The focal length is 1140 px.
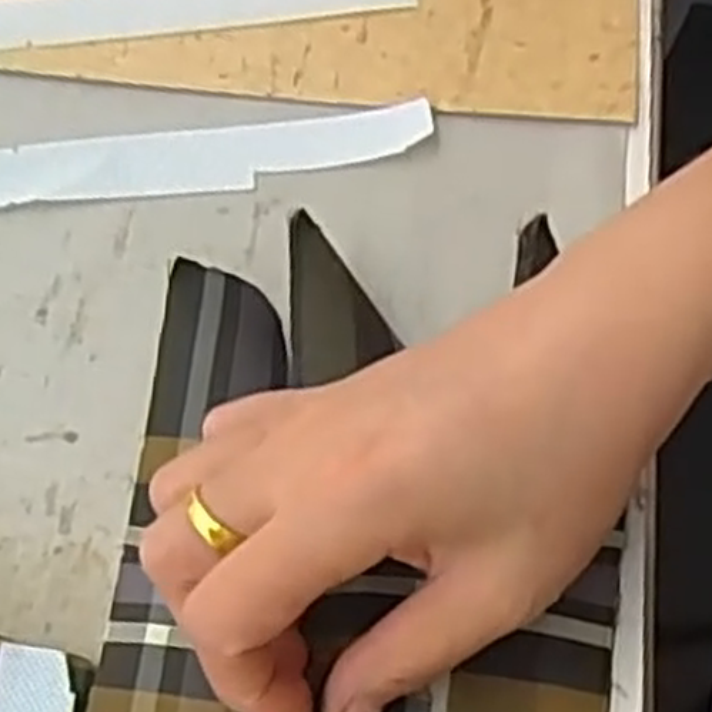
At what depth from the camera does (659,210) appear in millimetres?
272

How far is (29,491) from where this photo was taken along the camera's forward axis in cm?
29.9

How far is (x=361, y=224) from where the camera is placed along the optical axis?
351mm

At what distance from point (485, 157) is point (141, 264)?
0.113 metres

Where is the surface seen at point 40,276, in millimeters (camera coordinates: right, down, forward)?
(-94, -23, 341)

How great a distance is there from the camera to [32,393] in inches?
12.51

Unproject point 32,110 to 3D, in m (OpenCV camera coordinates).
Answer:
(-0.105, -0.078, 0.378)

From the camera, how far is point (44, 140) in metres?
0.371

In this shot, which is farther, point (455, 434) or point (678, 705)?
point (678, 705)

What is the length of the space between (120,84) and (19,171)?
0.047m

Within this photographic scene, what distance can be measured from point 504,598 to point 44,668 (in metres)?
0.111

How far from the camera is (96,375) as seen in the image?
1.055 feet

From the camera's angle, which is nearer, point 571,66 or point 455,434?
point 455,434

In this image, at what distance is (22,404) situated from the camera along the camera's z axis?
315 mm

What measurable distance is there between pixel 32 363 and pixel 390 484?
142 mm

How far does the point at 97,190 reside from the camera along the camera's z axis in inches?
14.10

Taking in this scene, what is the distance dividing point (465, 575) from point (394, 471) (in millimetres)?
29

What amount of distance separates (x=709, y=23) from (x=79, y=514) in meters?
1.346

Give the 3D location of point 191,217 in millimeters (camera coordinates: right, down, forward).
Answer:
(-50, -42, 355)

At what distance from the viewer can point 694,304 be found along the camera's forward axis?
0.248 m
